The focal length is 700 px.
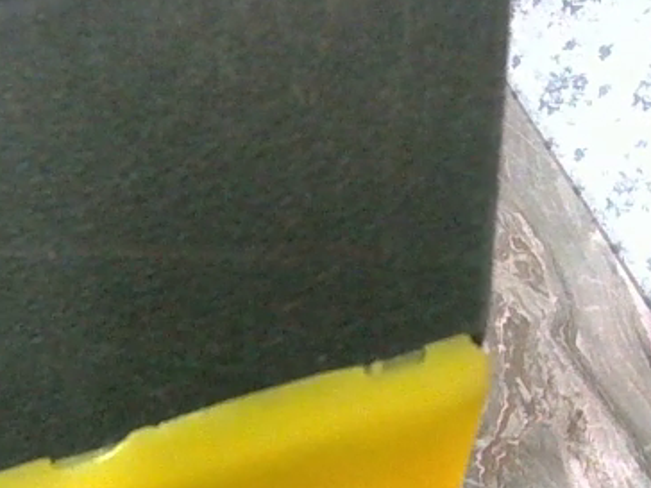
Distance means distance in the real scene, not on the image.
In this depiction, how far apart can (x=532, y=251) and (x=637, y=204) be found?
13.9 centimetres

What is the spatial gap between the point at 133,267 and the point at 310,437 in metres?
0.015

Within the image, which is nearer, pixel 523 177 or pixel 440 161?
pixel 440 161

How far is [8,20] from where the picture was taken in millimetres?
35

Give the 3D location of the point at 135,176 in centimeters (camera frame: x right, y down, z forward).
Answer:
(-1.1, -0.4, 3.9)

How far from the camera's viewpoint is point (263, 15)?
0.038 meters

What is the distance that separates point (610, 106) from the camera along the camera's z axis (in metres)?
0.632

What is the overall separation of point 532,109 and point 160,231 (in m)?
0.689

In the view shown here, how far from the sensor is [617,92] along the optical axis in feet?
2.059

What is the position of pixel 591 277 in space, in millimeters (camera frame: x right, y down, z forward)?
(201, 27, 555)

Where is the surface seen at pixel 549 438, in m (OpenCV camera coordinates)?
(0.129, 0.113, 0.409)

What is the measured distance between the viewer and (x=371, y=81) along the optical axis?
40 mm

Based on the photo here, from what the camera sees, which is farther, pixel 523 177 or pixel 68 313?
pixel 523 177

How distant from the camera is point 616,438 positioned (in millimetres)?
447

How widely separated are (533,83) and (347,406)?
691mm

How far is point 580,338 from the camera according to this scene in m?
0.493

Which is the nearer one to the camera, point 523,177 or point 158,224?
point 158,224

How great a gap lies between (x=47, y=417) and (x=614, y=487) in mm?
438

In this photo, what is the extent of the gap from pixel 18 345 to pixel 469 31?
0.032m

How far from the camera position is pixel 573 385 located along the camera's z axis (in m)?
0.456

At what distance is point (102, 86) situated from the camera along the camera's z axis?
0.123 feet
